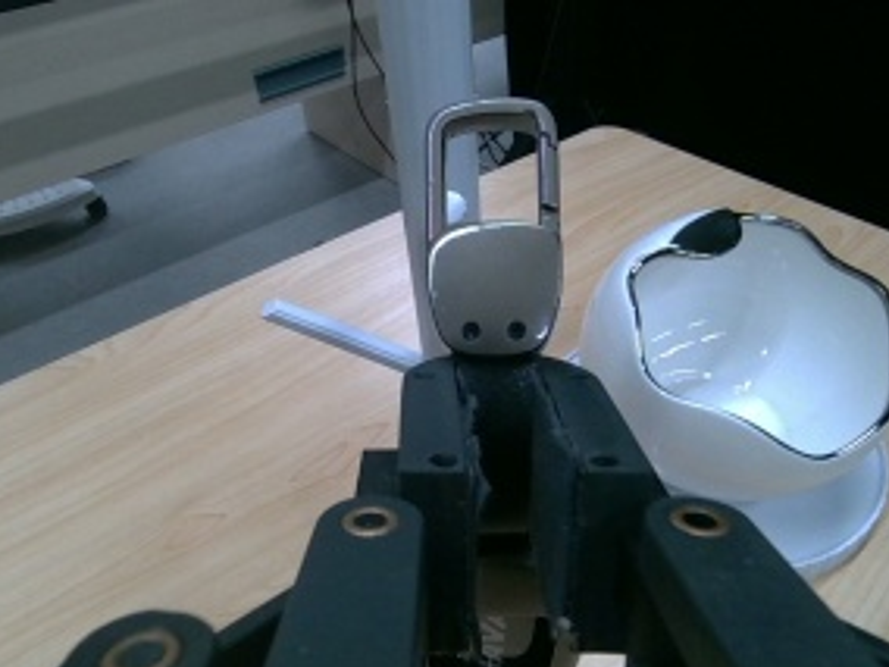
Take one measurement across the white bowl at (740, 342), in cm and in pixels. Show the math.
Real size: about 12.3 cm
Edges: (664, 226), (838, 475)
Apparent size = sqrt((838 - 664)^2 + (475 - 226)^2) = 304 px
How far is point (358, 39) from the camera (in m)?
1.49
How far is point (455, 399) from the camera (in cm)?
9.6
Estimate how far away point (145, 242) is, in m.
1.73
